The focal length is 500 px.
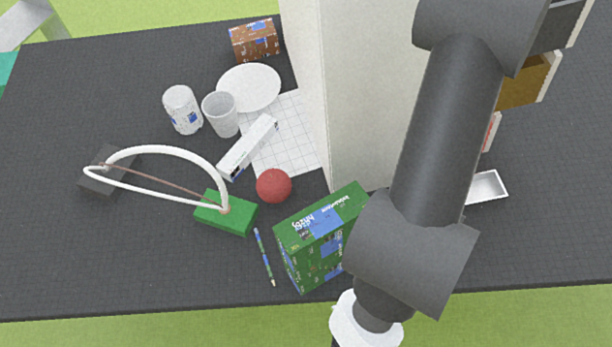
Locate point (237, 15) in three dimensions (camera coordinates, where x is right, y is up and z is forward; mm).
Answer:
(-362, 839, 2605)

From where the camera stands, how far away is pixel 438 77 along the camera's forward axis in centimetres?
48.3

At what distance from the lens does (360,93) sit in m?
0.826

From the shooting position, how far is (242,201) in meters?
1.090

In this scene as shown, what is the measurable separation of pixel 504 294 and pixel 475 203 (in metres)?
0.831

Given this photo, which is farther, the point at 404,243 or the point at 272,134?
the point at 272,134

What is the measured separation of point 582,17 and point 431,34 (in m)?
0.482

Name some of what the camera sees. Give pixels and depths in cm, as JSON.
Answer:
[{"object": "tray", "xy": [485, 191], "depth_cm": 108.4}, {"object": "box", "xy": [247, 147], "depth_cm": 115.4}, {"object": "cup", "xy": [219, 108], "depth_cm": 121.4}]

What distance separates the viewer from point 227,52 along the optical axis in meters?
1.380

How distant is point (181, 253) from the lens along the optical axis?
1068 mm

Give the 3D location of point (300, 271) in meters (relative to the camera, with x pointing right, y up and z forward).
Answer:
(-0.010, -0.176, 0.901)

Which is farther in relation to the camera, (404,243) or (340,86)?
(340,86)

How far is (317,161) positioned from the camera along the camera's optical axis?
1.163 meters

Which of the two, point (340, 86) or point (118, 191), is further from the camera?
point (118, 191)

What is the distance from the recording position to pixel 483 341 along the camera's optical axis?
65.26 inches

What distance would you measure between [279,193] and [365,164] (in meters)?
0.193

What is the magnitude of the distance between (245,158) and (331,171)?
0.778 feet

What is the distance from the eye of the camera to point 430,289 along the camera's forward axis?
46.5 cm
